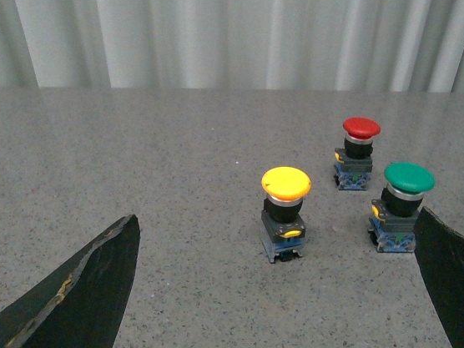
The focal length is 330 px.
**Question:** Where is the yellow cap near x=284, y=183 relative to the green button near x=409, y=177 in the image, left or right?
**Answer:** Left

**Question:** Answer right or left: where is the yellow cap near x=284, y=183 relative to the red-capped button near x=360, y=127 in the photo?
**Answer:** Left

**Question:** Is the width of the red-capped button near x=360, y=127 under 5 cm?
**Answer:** Yep

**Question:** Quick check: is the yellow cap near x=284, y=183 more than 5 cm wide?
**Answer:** Nope

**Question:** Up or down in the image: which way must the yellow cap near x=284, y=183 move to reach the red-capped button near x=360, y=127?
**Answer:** Up

